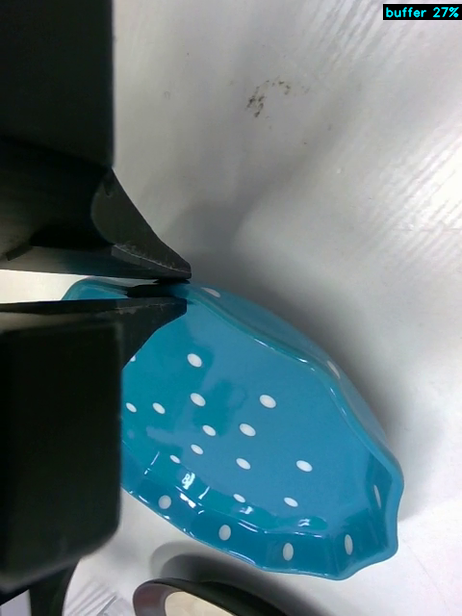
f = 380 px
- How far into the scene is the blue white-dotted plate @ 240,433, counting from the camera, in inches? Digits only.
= 7.3
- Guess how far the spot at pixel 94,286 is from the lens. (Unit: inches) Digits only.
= 5.9
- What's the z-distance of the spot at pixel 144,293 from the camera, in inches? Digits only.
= 5.5
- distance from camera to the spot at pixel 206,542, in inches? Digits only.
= 8.8
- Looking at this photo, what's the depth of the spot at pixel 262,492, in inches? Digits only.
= 7.9
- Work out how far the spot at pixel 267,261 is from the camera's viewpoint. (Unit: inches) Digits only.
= 6.1
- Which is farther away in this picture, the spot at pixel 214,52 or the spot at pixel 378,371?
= spot at pixel 378,371
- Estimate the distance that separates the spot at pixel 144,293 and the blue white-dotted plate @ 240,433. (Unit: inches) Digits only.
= 3.5
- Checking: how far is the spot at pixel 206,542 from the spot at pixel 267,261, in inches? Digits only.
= 7.0
